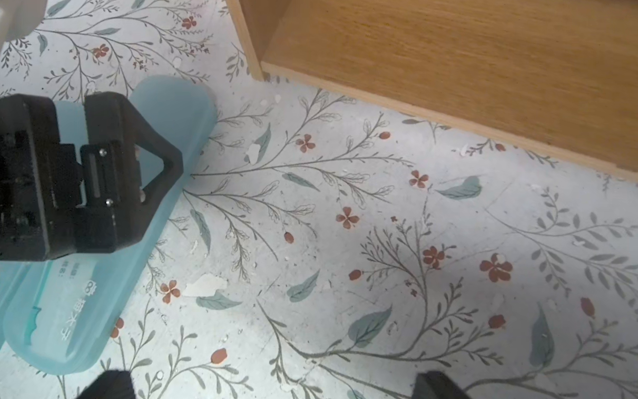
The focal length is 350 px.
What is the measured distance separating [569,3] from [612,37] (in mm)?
36

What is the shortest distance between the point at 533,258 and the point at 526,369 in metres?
0.061

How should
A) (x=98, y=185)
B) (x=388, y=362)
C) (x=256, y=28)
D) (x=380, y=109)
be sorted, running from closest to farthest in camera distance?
1. (x=98, y=185)
2. (x=388, y=362)
3. (x=256, y=28)
4. (x=380, y=109)

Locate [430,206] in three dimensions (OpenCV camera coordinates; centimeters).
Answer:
(7.4, 0.4, 25.4)

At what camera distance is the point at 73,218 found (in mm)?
149

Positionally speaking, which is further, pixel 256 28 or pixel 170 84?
pixel 170 84

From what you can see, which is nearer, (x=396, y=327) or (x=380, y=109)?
(x=396, y=327)

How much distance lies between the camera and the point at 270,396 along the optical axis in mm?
218

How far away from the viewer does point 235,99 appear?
293mm

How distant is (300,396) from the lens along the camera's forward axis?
0.714 feet

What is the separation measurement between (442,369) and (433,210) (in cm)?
9.2

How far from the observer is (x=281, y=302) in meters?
0.236

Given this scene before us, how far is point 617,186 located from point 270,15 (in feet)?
0.844

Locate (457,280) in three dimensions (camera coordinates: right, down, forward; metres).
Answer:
(0.084, 0.047, 0.237)

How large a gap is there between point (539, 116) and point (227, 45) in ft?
0.811

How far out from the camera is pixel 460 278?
23.7 centimetres

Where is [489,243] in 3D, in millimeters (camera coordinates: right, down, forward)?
(106, 26, 244)

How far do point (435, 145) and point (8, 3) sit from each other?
0.867 feet

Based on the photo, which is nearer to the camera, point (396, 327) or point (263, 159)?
point (396, 327)

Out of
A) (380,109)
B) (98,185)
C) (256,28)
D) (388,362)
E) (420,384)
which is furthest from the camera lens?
(380,109)

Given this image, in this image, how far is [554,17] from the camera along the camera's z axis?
0.897 ft

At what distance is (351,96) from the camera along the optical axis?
0.884 feet

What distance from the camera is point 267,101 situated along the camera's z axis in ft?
0.952
